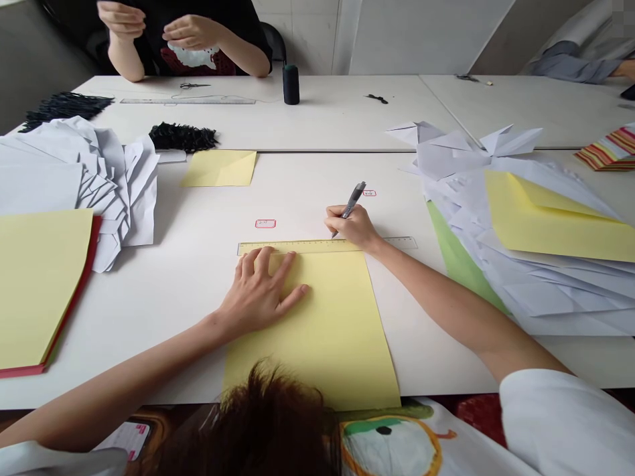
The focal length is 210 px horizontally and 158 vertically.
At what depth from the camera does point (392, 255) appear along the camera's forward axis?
0.316 m

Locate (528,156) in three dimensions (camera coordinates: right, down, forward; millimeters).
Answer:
(500, -257, 525)

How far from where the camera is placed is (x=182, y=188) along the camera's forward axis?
1.433 feet

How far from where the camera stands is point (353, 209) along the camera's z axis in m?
0.326

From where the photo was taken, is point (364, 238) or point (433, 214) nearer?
point (364, 238)

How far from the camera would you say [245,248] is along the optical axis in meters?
0.362

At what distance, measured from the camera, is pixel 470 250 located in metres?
0.371

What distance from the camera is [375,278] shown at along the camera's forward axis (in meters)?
0.342

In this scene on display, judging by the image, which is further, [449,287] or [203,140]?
[203,140]

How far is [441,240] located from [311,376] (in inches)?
13.66

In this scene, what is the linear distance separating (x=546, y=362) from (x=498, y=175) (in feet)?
1.525

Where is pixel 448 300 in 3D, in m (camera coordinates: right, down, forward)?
(0.167, 0.105, 0.278)

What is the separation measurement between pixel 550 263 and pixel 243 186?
1.878 ft

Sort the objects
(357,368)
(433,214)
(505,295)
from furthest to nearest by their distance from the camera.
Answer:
1. (433,214)
2. (505,295)
3. (357,368)

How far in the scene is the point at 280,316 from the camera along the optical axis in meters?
0.282

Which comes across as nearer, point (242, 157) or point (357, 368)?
point (357, 368)

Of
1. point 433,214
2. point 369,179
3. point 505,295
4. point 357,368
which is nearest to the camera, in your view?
point 357,368

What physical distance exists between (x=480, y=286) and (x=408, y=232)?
0.154 meters

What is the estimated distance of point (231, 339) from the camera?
251 mm

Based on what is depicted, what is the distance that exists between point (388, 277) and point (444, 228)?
17.4 centimetres

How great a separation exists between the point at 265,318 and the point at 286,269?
0.094m

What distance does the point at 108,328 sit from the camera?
290 millimetres

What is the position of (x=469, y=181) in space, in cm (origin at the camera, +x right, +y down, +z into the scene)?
(32.7, -16.2, 47.1)
